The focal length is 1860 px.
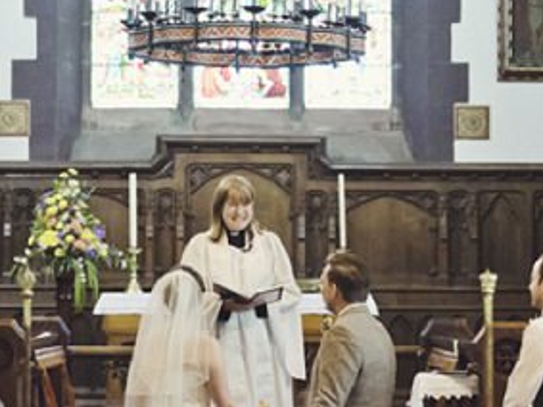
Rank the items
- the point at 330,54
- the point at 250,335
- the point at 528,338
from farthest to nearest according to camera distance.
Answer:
the point at 330,54
the point at 250,335
the point at 528,338

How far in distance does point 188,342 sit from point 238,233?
1.43 metres

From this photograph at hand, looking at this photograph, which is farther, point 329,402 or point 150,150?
point 150,150

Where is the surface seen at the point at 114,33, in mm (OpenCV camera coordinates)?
(-1493, -1610, 17647)

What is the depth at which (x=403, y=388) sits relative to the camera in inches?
630

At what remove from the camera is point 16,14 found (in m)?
17.2

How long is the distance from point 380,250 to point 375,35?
93.7 inches

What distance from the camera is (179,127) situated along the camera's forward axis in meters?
17.4

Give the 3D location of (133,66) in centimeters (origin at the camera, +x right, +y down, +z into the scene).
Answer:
(-132, -131, 1770)

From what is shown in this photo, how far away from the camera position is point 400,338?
1647cm

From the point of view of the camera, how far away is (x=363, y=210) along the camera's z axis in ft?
54.7

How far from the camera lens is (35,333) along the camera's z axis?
473 inches

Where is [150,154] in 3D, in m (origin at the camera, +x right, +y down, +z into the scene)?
(-1.11, -0.45, 17.08)

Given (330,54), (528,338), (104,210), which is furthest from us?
(104,210)

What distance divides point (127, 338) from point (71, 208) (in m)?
1.30

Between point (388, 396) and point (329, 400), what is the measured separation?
256mm

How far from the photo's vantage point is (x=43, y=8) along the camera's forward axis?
56.5 feet

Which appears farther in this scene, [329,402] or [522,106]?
[522,106]

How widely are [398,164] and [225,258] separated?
28.5 feet

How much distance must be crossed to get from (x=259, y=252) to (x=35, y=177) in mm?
8719

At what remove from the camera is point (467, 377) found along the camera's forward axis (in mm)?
9415

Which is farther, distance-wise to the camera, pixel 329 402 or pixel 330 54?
pixel 330 54

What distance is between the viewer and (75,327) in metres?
16.0
